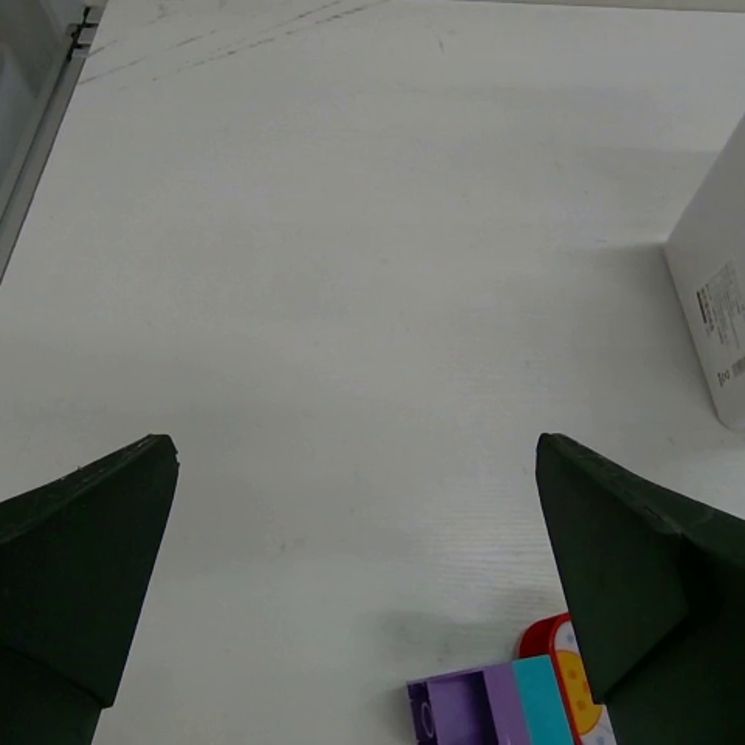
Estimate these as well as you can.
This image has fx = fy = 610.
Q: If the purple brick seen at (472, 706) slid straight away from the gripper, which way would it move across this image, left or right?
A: Right
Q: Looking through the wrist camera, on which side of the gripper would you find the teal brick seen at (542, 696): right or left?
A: Right
